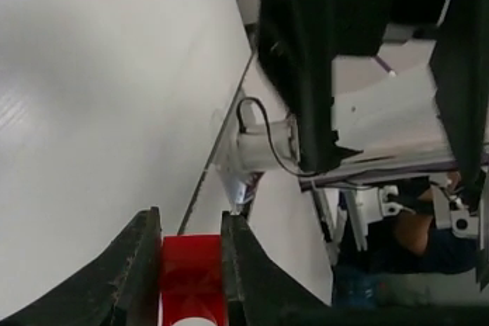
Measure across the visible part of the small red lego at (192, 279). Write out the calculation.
Physical size ≈ 2.1 cm
Endpoints: (191, 235), (193, 318)
Size in pixels = √((193 - 191)² + (318 - 235)²) = 83 px
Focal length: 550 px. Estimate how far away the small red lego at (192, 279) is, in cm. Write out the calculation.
Distance = focal length × physical size / size in pixels = 550 × 2.1 / 83 = 13.9 cm
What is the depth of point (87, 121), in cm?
43.7
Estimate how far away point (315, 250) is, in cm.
117.5
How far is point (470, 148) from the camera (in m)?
0.21
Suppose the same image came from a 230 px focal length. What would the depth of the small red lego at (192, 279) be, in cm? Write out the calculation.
Distance = focal length × physical size / size in pixels = 230 × 2.1 / 83 = 5.8 cm
